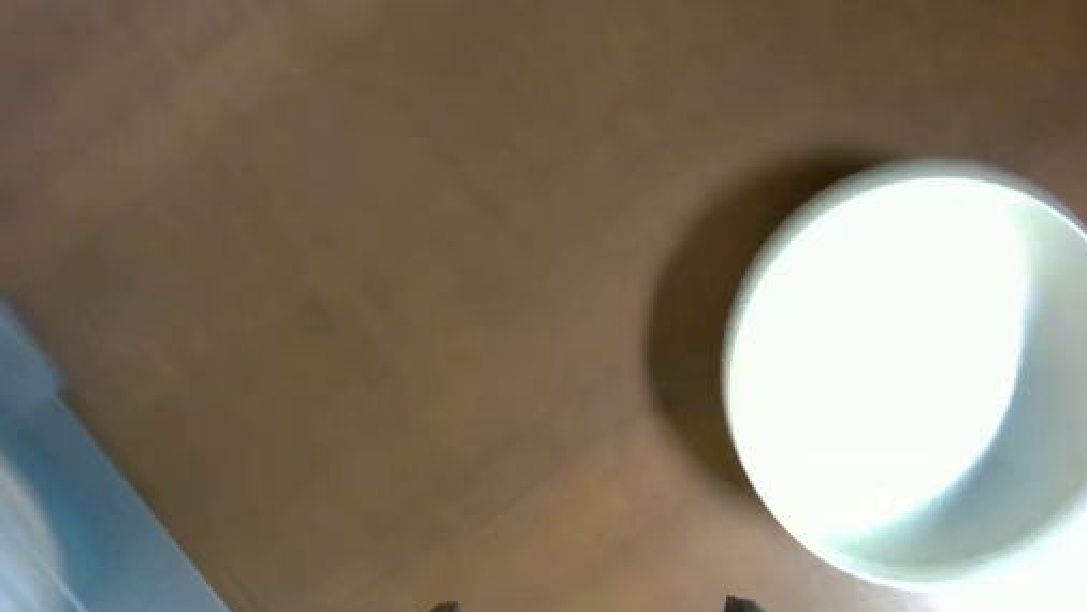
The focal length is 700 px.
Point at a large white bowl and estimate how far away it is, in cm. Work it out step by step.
Pixel: (935, 372)
Edge pixels: (806, 207), (1050, 531)
Size in pixels = √((1050 - 806)² + (531 - 207)²) = 406 px
True size ≈ 21.3 cm
Depth = focal length × true size / size in pixels = 700 × 21.3 / 406 = 36.7 cm
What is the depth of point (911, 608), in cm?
39.5
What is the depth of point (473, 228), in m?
0.38
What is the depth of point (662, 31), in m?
0.37
